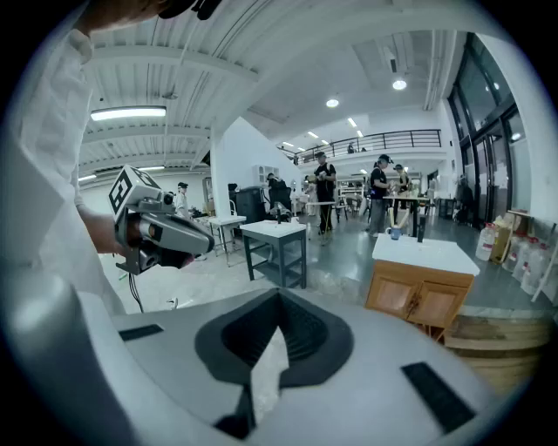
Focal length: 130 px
distance from camera to pixel column 210, row 211 = 3.2 meters.
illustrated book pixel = Not visible.
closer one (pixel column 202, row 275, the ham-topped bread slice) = Ham-topped bread slice not found.
